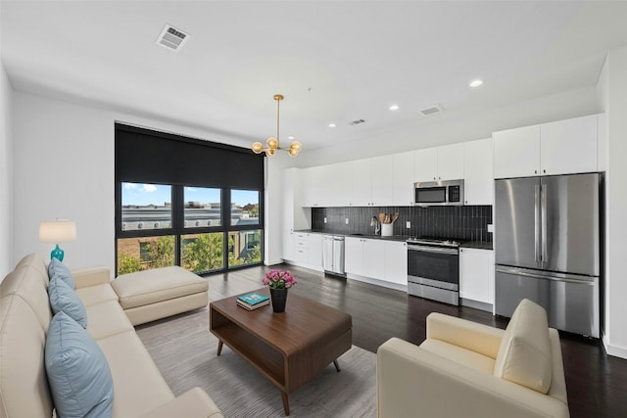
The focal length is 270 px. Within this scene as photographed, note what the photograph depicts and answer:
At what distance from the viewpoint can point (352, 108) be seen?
397 centimetres

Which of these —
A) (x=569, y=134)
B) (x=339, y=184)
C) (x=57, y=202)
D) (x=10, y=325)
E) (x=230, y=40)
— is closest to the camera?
(x=10, y=325)

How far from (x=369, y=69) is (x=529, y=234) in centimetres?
273

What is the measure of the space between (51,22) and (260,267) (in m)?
4.95

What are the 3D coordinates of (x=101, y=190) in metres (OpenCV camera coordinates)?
(-3.17, -0.28, 3.96)

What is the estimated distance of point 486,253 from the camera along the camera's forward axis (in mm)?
3570

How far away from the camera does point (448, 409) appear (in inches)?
50.2

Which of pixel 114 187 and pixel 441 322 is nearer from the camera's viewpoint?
pixel 441 322

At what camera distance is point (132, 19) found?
6.86 ft

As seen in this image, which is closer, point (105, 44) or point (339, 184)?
point (105, 44)

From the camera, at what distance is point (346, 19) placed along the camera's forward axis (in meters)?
2.10

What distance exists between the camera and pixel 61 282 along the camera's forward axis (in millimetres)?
2115

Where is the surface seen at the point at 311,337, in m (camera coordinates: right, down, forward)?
(-0.02, 0.98, 2.03)

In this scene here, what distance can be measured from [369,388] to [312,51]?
9.83 feet

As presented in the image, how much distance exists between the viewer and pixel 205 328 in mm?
3137

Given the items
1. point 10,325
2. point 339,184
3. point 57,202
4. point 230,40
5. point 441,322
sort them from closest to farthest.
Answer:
point 10,325
point 441,322
point 230,40
point 57,202
point 339,184

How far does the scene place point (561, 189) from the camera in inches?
118

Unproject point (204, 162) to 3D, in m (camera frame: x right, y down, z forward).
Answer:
(-2.16, -0.93, 5.25)

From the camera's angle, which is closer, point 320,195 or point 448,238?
point 448,238

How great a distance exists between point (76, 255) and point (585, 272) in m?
6.37

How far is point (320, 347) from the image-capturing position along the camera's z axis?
207 centimetres

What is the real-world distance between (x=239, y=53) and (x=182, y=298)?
2926 mm

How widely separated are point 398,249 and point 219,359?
3.11 meters
